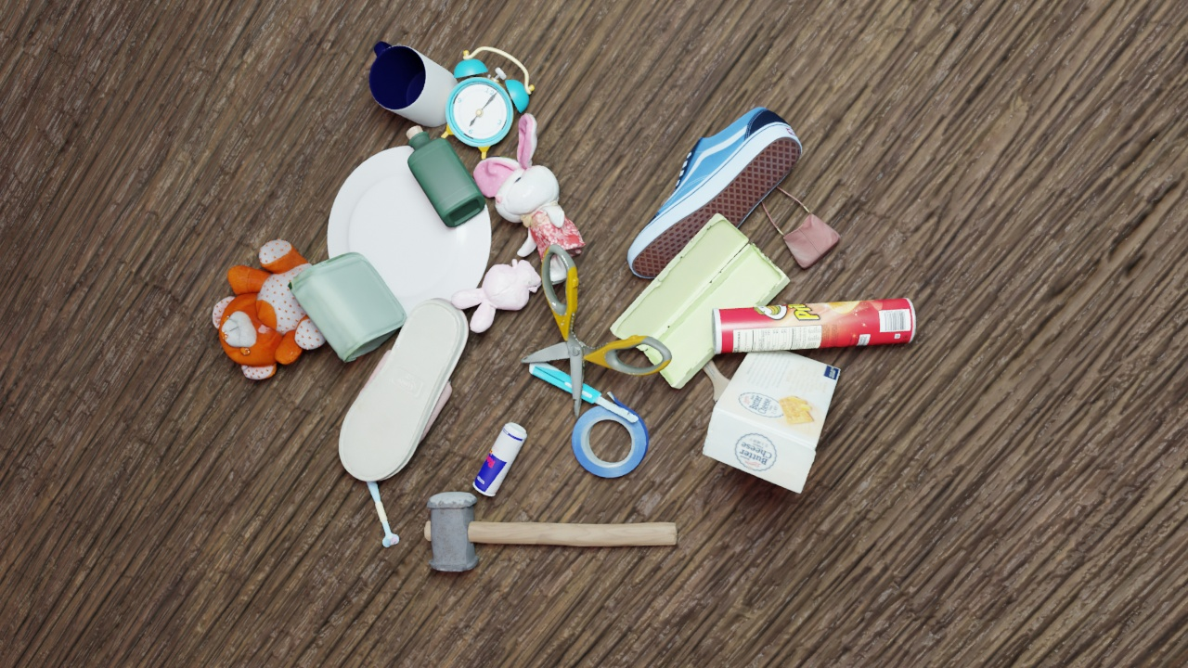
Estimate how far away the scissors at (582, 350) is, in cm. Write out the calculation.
Opposite edges: (544, 251), (666, 367)
Real size parallel to the image plane ≈ 19.7 cm
Size in pixels = √((666 − 544)² + (367 − 251)²) = 168 px
Focal length ≈ 850 px
Depth = focal length × real size ÷ size in pixels = 850 × 19.7 ÷ 168 = 99.7 cm
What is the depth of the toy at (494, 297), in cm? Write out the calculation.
Opposite edges: (469, 325), (540, 277)
Real size parallel to the image plane ≈ 10.7 cm
Size in pixels = √((540 − 469)² + (325 − 277)²) = 86 px
Depth = focal length × real size ÷ size in pixels = 850 × 10.7 ÷ 86 = 105.8 cm
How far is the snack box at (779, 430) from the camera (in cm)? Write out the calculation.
Opposite edges: (791, 352), (750, 474)
Real size parallel to the image plane ≈ 13.7 cm
Size in pixels = √((791 − 750)² + (474 − 352)²) = 129 px
Depth = focal length × real size ÷ size in pixels = 850 × 13.7 ÷ 129 = 90.3 cm
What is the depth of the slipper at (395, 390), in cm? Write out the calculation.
Opposite edges: (455, 307), (352, 476)
Real size parallel to the image plane ≈ 26.0 cm
Size in pixels = √((455 − 352)² + (476 − 307)²) = 198 px
Depth = focal length × real size ÷ size in pixels = 850 × 26.0 ÷ 198 = 111.6 cm
